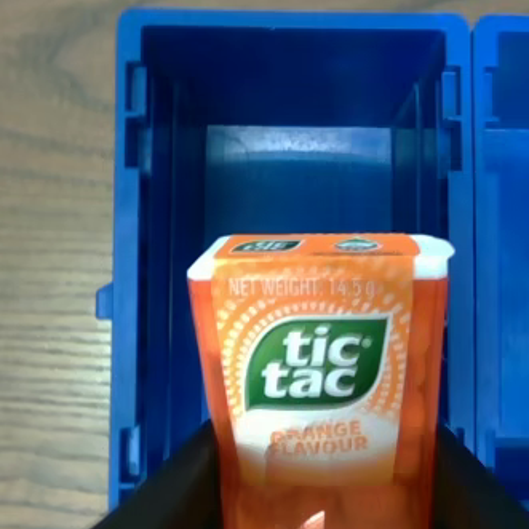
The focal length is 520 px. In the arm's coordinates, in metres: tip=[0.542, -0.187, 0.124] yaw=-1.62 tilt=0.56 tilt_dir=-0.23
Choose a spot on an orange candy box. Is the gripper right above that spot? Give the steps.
Orange candy box: pixel (326, 381)
Going straight down, the gripper lands at: (316, 455)
Offset right in the image ≈ 0.000 m
Offset up in the image ≈ 0.016 m
Image right, in the arm's axes = (cos(yaw), sin(yaw)) = (cos(-1.62), sin(-1.62)) = (-0.049, -0.999)
Image up, in the arm's axes = (-sin(yaw), cos(yaw)) = (0.999, -0.049)
Move = offset right * image right + offset up * image up = 0.000 * (-0.049, -0.999) + 0.016 * (0.999, -0.049) = (0.016, -0.001) m
Target = tip + move = (0.542, -0.187) + (0.016, -0.001) = (0.558, -0.188) m
Length of the move = sqrt(0.016^2 + (-0.001)^2) = 0.016 m
Lined up (within 0.02 m)? 0.016 < 0.02, so yes
